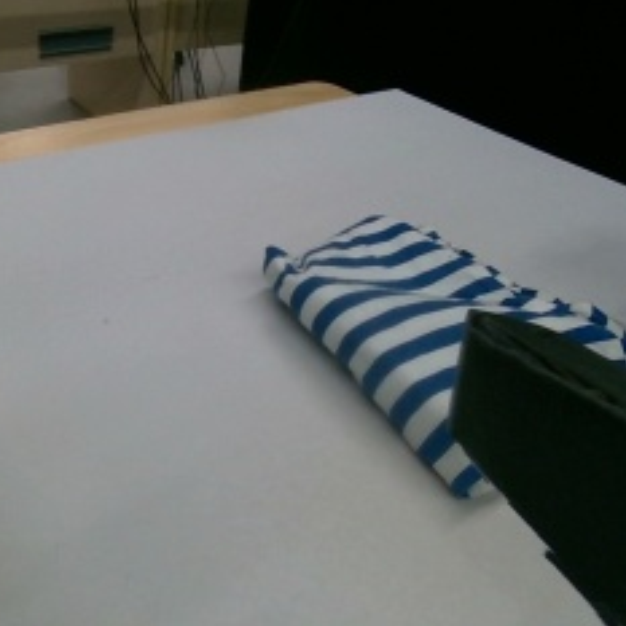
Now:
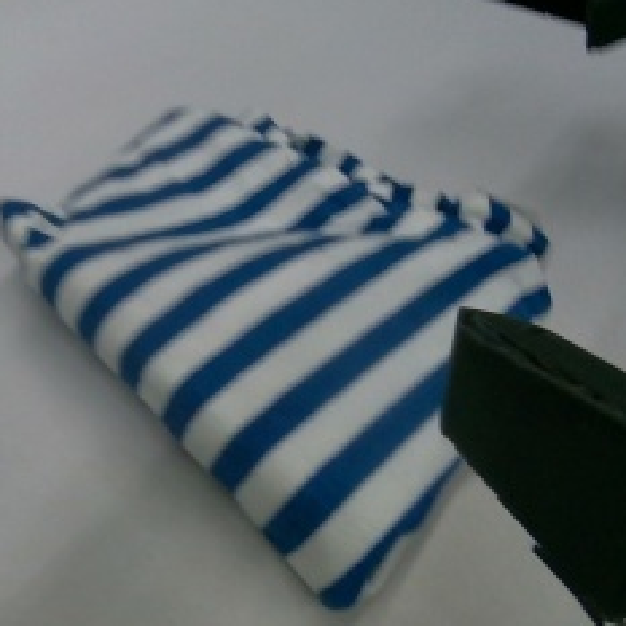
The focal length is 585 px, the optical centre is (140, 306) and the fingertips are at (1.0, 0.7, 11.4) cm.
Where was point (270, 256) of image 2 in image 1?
[439, 303]
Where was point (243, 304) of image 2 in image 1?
[423, 322]
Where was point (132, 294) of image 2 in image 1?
[355, 305]
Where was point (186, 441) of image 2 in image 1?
[376, 395]
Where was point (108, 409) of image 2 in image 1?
[325, 376]
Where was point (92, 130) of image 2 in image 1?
[316, 218]
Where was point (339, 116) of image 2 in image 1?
[487, 243]
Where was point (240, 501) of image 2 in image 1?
[405, 435]
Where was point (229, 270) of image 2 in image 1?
[414, 304]
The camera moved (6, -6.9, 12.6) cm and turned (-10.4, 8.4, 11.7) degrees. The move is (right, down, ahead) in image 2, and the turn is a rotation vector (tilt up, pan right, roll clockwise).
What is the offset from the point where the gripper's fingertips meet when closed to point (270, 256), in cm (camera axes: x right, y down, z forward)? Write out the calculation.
Match in image 1: (439, 303)
Lens distortion: small
Corrected for the turn = (439, 303) rotated by (10.4, -8.4, -11.7) degrees = (327, 149)
Shift in y = 149 − 256 = -107 px
Pixels from centre = 149 − 306 = -157 px
Depth = (focal length × move down − pixels from centre × move ahead) ÷ shift = (585 × (-6.9) − (-157) × 12.6) ÷ (-107) = (-4036.5 − (-1978.2)) ÷ (-107) = -2058.3 ÷ (-107) = 19.2 cm
Right of the camera = (x − centre x) × depth ÷ focal length = (270 − 140) × 19.2 ÷ 585 = 4.3 cm
Down from the camera = (y − centre y) × depth ÷ focal length = (256 − 306) × 19.2 ÷ 585 = -1.6 cm
From the fingertips = (right, down, depth) − fingertips = (4.3, -1.6, 19.2) − (1.0, 0.7, 11.4) = (3.3, -2.3, 7.8) cm
Between the fingers? no
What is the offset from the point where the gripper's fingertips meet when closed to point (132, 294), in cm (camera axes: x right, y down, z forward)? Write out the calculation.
Match in image 1: (355, 305)
Lens distortion: small
Corrected for the turn = (355, 305) rotated by (10.4, -8.4, -11.7) degrees = (251, 166)
Shift in y = 166 − 294 = -128 px
Pixels from centre = 166 − 306 = -140 px
Depth = (focal length × move down − pixels from centre × move ahead) ÷ shift = (585 × (-6.9) − (-140) × 12.6) ÷ (-128) = (-4036.5 − (-1764)) ÷ (-128) = -2272.5 ÷ (-128) = 17.8 cm
Right of the camera = (x − centre x) × depth ÷ focal length = (132 − 140) × 17.8 ÷ 585 = -0.2 cm
Down from the camera = (y − centre y) × depth ÷ focal length = (294 − 306) × 17.8 ÷ 585 = -0.4 cm
From the fingertips = (right, down, depth) − fingertips = (-0.2, -0.4, 17.8) − (1.0, 0.7, 11.4) = (-1.2, -1.1, 6.4) cm
Between the fingers? no
